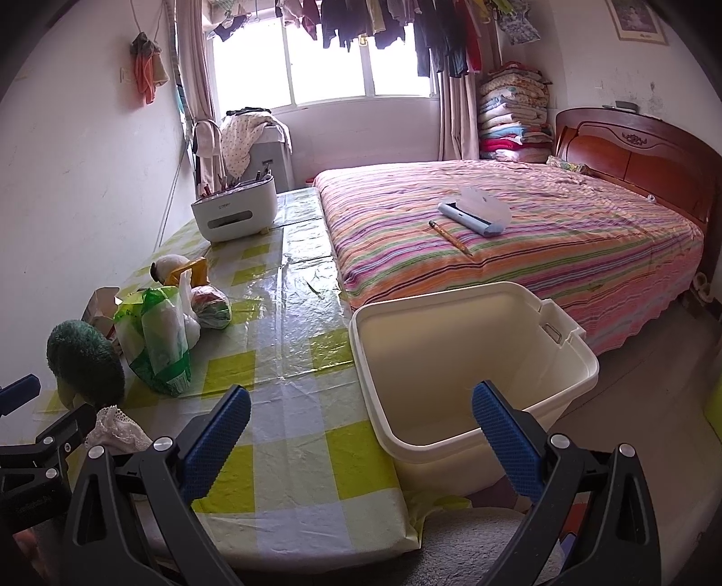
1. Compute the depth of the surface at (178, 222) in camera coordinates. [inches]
Estimated at 47.9 in.
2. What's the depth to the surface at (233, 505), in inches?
5.3 in, roughly.
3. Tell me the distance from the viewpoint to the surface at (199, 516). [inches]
That's 4.9 in.
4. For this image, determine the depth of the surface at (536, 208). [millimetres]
I'd estimate 566 mm.
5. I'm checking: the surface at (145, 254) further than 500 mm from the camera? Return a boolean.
true
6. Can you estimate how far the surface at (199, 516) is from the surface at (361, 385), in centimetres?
Around 16.6 cm.
